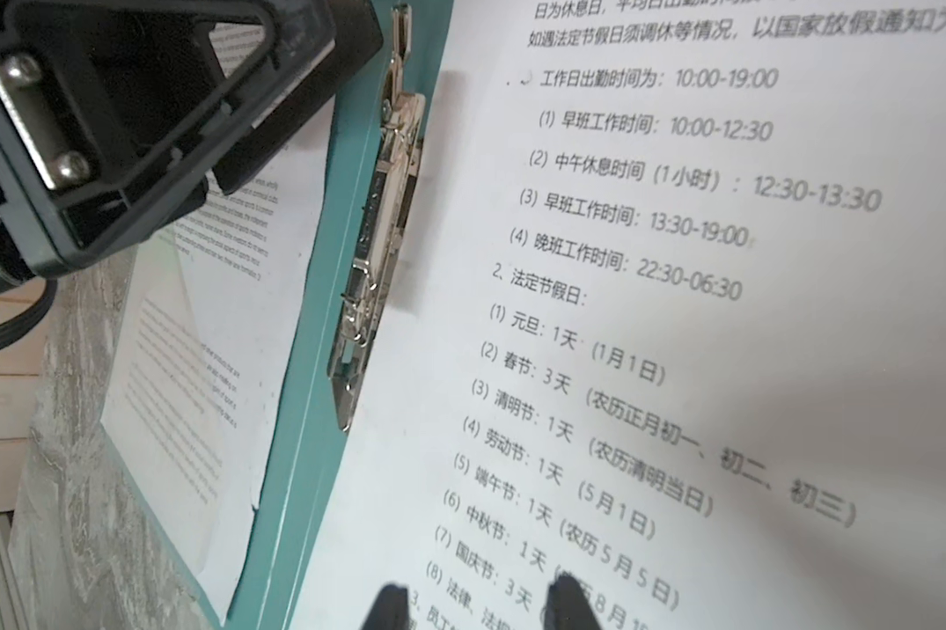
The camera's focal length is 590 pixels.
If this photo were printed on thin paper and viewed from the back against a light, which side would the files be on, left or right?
Left.
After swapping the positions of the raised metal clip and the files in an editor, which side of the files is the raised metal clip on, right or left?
Right.
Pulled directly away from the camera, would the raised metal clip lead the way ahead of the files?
Yes.
